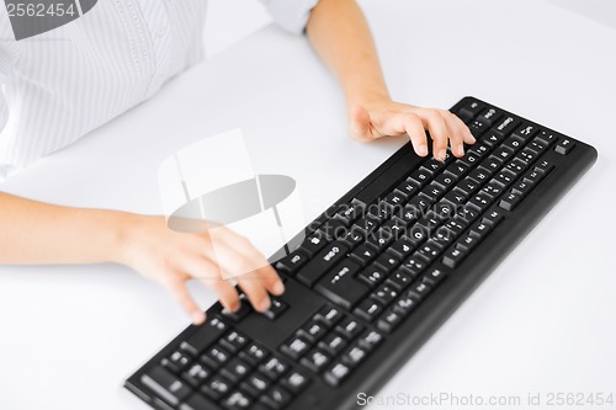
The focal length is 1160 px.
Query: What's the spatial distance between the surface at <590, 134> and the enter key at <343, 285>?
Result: 35.0 cm.
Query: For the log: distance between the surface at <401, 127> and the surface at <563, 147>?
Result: 15.2 cm.
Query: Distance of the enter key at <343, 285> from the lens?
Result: 93.7 cm.
